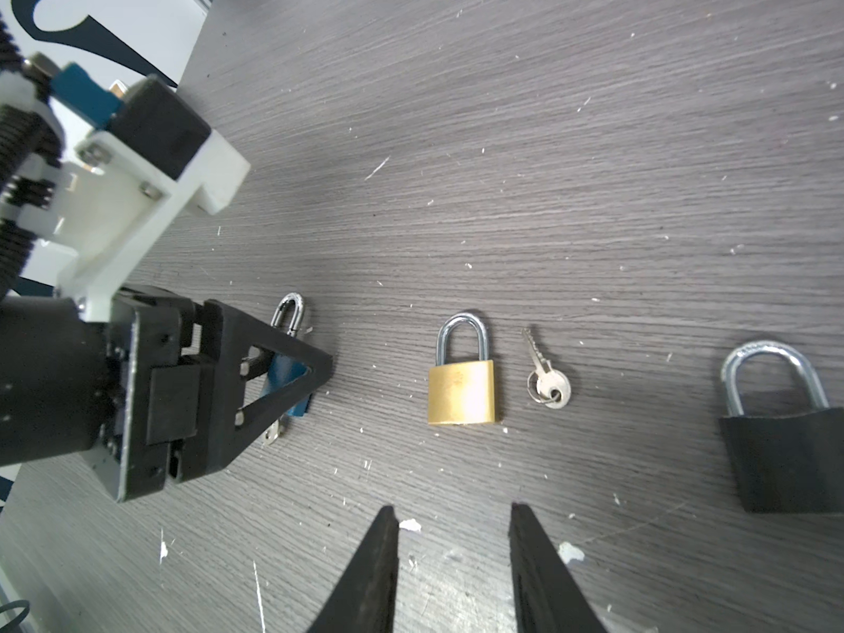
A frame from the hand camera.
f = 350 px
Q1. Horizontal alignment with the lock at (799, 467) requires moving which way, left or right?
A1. Right

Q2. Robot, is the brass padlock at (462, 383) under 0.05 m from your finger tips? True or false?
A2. False

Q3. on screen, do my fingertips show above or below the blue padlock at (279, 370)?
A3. Below

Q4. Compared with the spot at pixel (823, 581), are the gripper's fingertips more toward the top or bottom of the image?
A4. Top

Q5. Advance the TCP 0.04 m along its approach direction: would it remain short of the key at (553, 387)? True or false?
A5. True

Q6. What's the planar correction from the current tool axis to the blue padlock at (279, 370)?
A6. Left: 0.106 m; down: 0.037 m

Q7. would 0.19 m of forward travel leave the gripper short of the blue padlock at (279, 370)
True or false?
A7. False

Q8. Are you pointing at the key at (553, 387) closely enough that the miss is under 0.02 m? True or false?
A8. False

